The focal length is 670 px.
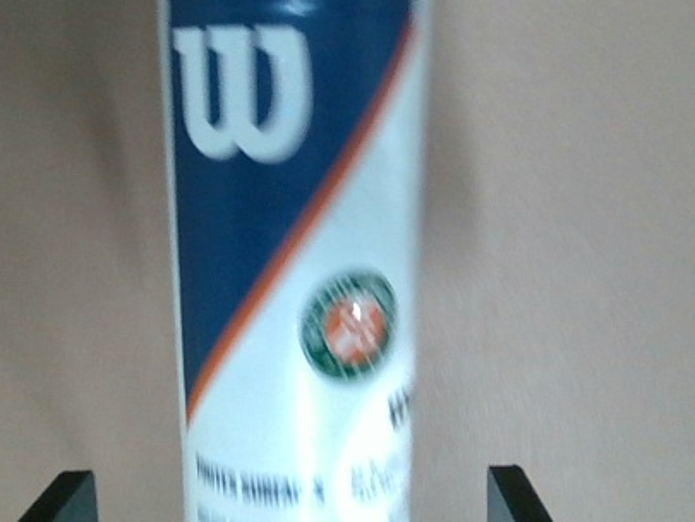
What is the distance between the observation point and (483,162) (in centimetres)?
22.4

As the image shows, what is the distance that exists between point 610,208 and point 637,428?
84mm

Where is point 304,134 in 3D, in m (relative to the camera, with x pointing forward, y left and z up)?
(0.143, 0.009, 0.027)

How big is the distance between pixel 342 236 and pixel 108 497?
0.585 ft

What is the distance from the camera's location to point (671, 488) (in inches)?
9.97

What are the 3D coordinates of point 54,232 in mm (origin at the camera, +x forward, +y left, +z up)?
(240, 107, 10)

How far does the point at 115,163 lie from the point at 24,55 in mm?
47

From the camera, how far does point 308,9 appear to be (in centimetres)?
13.6

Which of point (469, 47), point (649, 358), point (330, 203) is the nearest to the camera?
point (330, 203)

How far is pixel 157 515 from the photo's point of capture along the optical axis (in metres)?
0.269

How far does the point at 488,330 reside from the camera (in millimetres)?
240

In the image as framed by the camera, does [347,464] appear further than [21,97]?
No

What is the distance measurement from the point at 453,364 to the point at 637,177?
0.297ft

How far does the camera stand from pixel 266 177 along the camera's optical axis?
146mm

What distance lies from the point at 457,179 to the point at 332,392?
0.320 ft

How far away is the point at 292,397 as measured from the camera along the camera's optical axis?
0.159m

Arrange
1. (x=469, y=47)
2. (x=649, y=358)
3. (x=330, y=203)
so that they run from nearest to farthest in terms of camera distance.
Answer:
(x=330, y=203) < (x=469, y=47) < (x=649, y=358)

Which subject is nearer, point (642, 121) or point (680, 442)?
point (642, 121)

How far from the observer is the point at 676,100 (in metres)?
0.213

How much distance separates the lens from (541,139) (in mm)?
220

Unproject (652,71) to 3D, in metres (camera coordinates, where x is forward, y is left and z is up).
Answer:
(0.211, -0.098, 0.061)

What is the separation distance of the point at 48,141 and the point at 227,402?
5.02 inches

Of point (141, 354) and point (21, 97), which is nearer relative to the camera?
point (21, 97)
